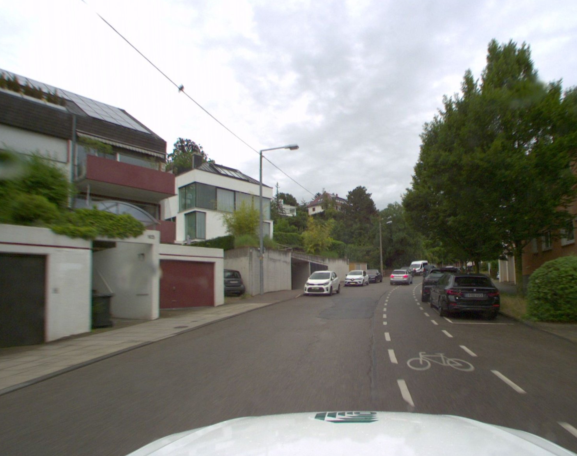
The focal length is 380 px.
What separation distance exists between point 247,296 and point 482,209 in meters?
13.2

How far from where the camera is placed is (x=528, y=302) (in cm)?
1052

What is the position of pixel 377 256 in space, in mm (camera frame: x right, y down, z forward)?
(17093, 5307, 69512)

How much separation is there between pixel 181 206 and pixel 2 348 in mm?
33508

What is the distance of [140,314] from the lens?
1260 cm

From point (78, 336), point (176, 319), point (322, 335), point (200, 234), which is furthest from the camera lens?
point (200, 234)

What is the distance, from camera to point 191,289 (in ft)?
57.5

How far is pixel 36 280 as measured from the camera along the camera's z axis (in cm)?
1001

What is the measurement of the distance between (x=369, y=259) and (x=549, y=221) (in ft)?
192

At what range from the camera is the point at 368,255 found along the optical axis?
7736 cm

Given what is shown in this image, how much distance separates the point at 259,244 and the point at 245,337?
18.1 m

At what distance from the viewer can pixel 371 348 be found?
702cm

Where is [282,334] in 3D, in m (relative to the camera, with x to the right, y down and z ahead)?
(-0.10, 2.55, 8.99)

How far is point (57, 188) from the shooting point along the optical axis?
1194cm

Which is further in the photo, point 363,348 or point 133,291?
point 133,291

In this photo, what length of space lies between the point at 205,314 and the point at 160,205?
11448 millimetres

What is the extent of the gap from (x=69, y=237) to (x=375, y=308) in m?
10.3

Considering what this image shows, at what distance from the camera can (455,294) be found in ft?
36.7

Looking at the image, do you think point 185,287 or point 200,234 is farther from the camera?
point 200,234

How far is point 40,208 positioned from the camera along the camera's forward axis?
1079cm

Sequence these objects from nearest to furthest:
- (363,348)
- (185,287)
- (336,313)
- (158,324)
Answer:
(363,348)
(158,324)
(336,313)
(185,287)

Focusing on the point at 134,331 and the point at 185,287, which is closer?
the point at 134,331

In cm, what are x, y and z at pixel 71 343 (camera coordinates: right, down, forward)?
(-463, 251, 874)
